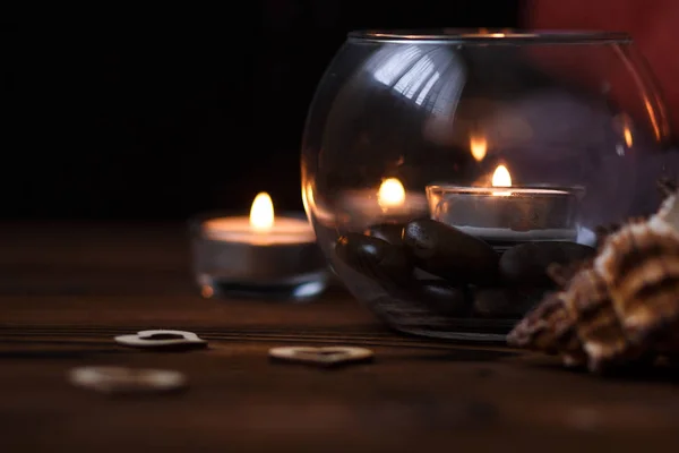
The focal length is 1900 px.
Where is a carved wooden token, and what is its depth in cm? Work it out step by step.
Location: (321, 355)
Edges: (269, 353), (372, 356)
Size in pixels = sqrt((372 - 269)**2 + (356 - 353)**2) = 103 px
True size ~ 2.8 cm
Depth = focal length * true size / size in pixels = 1900 * 2.8 / 103 = 51.7 cm
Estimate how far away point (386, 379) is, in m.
0.503
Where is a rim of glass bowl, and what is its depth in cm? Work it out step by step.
Location: (490, 37)
Edges: (347, 35), (630, 37)
Size in pixels = sqrt((630 - 347)**2 + (37 - 35)**2) = 283 px
True size ~ 8.2 cm
Depth = focal length * true size / size in pixels = 1900 * 8.2 / 283 = 55.1 cm
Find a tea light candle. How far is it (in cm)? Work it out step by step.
Location: (507, 210)
Edges: (429, 203), (575, 216)
Size in pixels = sqrt((575 - 429)**2 + (216 - 203)**2) = 147 px
True size ~ 4.2 cm
Depth = focal length * true size / size in pixels = 1900 * 4.2 / 147 = 54.3 cm
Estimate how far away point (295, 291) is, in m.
0.671
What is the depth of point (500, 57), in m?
0.553
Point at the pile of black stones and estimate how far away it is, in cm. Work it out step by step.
Location: (457, 268)
Edges: (335, 250), (589, 257)
Size in pixels = sqrt((589 - 335)**2 + (257 - 250)**2) = 254 px
True size ~ 7.3 cm
Depth = focal length * true size / size in pixels = 1900 * 7.3 / 254 = 54.6 cm
